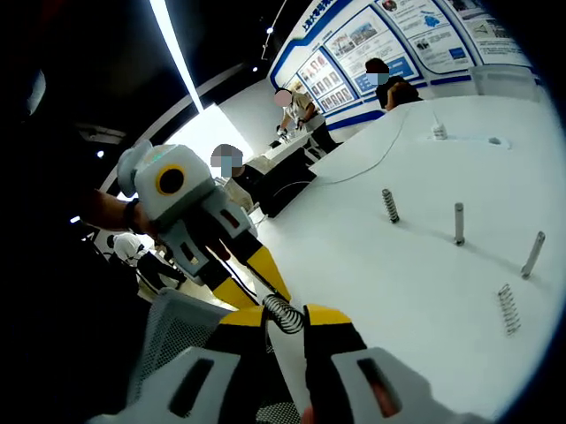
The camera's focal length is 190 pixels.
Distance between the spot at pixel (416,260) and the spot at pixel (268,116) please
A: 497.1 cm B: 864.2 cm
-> A
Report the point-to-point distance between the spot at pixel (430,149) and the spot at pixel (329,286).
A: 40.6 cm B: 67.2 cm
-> A
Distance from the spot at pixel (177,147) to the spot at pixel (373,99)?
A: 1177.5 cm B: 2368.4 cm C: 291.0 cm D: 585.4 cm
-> C
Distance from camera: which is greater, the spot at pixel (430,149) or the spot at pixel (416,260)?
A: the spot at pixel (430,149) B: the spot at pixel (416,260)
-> A
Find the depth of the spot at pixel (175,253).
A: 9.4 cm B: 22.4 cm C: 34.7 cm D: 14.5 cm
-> D
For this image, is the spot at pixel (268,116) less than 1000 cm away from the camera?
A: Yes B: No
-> A
